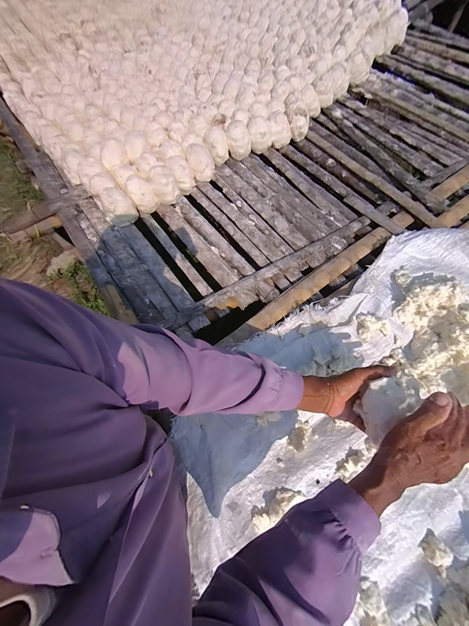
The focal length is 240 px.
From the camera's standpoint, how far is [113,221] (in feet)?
2.338

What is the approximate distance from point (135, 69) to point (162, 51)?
202 millimetres

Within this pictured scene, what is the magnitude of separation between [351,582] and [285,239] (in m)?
0.705

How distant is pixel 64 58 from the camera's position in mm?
1060

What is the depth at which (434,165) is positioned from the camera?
836 millimetres

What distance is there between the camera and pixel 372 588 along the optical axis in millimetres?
394

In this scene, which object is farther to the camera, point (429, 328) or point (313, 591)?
point (429, 328)

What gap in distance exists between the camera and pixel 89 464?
6.80 inches

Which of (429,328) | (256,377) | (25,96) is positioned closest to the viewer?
(256,377)

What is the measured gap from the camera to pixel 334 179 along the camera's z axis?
82.7cm

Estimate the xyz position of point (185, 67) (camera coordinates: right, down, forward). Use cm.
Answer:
(-20.7, -103.0, 101.8)

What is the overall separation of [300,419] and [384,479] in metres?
0.228

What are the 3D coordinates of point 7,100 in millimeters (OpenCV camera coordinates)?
(-852, -797, 913)

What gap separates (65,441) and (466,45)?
1928 millimetres

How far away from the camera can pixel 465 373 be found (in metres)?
0.502

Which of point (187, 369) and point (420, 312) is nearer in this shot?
point (187, 369)

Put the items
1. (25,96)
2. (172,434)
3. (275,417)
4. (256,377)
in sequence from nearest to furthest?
(256,377), (172,434), (275,417), (25,96)

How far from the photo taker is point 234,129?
800mm

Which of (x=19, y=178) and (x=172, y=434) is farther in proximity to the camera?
(x=19, y=178)

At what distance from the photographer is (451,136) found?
0.873 meters

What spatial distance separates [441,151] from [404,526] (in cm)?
111.8

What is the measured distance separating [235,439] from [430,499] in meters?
0.374

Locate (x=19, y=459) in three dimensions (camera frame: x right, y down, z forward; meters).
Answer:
(-0.116, 0.079, 0.132)
